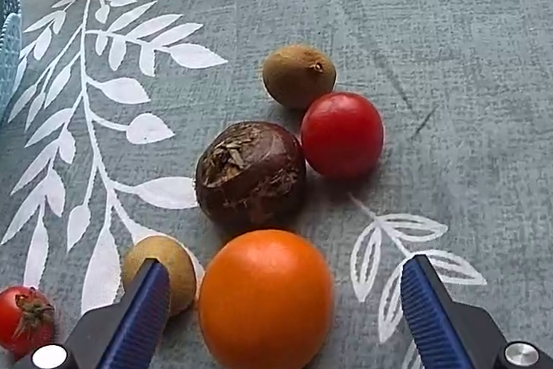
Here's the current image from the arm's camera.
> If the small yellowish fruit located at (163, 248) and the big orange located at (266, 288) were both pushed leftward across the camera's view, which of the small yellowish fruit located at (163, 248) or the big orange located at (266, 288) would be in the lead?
the small yellowish fruit
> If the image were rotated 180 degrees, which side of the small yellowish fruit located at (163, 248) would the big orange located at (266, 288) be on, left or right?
left
